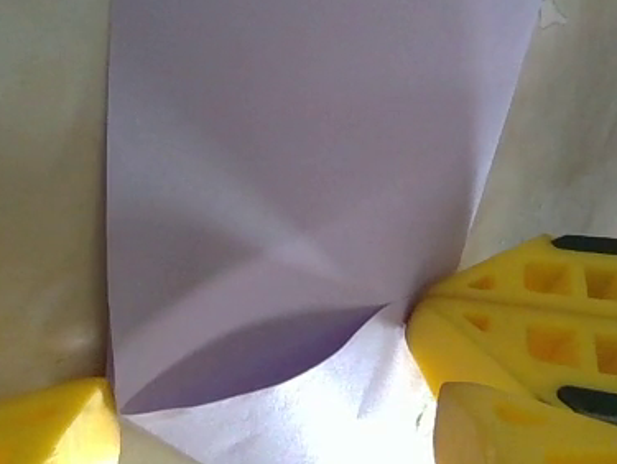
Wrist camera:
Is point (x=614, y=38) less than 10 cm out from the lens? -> no
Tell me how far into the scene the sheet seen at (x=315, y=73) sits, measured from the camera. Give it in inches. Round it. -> About 4 in.
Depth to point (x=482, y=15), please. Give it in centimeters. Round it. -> 13 cm or so.
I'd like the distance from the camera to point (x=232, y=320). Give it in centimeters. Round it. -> Roughly 11 cm from the viewpoint.
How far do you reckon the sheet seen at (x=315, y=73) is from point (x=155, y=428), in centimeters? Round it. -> I get 6 cm.
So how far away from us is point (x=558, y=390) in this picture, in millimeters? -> Around 128 mm.
